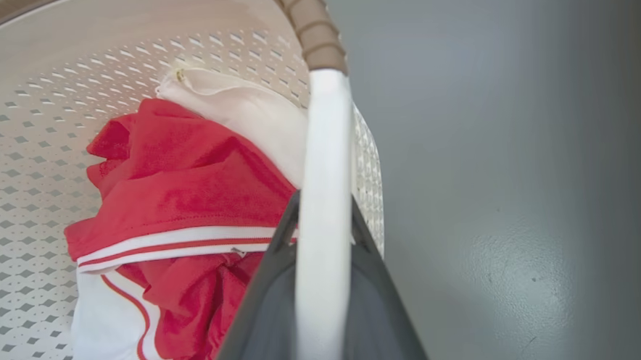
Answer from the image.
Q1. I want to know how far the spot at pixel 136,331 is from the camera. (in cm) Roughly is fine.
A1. 18 centimetres

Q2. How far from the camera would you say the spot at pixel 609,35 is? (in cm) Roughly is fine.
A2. 35 centimetres

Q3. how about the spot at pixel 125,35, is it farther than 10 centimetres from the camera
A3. yes

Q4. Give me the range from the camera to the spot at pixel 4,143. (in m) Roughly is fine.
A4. 0.23 metres

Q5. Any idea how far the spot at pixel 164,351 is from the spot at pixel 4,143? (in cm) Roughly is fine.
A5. 18 centimetres

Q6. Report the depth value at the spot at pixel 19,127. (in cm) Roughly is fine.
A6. 23 centimetres

